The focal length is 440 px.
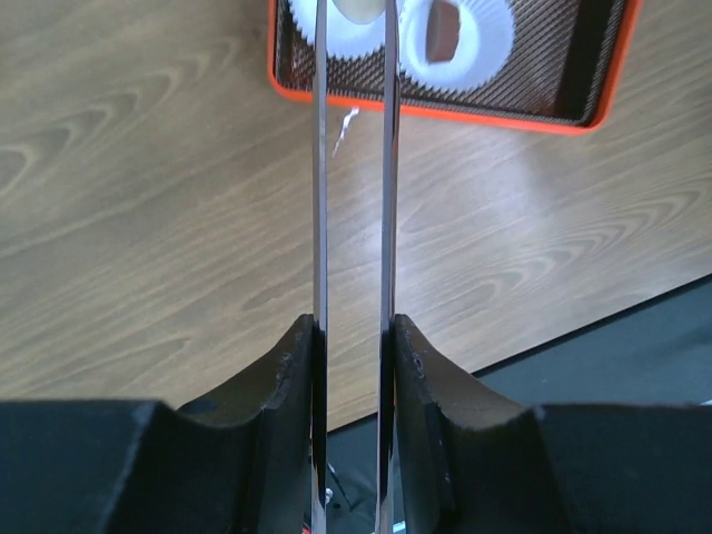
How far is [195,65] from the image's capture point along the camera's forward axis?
281 millimetres

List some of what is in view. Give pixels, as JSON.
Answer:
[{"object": "pale chocolate", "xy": [356, 10]}]

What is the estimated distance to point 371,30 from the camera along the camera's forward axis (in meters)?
0.252

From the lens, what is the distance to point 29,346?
0.335m

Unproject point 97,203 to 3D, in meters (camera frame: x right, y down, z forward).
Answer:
(-0.185, -0.048, 0.304)

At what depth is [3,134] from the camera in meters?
0.285

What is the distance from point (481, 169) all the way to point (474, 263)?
2.82 inches

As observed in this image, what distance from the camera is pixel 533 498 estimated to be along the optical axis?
34 mm

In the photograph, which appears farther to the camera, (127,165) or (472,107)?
(127,165)

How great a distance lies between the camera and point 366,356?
360mm

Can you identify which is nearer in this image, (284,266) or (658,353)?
(284,266)

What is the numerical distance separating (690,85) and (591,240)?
0.126 metres

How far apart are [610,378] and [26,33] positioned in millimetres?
507

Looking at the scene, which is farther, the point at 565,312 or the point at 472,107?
the point at 565,312

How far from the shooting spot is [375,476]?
397 millimetres

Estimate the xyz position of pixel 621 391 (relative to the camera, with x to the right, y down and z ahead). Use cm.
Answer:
(23.5, 10.8, 38.7)

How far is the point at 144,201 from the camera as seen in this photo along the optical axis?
306mm

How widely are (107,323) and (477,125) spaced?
1.031ft
